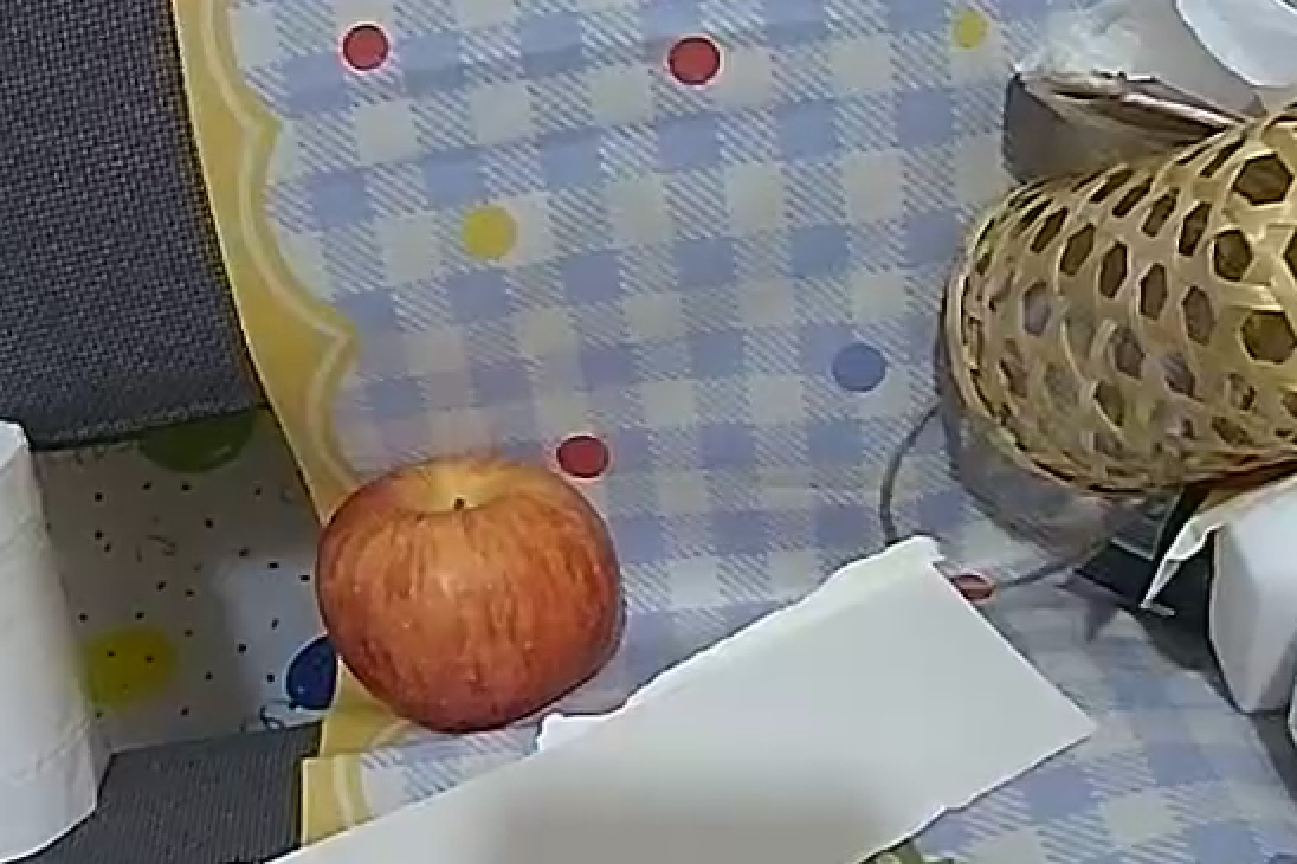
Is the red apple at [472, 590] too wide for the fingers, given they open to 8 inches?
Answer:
no
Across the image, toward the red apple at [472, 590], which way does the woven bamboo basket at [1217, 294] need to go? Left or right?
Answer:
left
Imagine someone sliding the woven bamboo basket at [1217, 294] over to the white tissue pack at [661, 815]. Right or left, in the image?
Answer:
left
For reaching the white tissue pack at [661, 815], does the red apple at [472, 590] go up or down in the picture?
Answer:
down
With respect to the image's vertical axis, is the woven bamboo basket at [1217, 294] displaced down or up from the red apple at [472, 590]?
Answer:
up
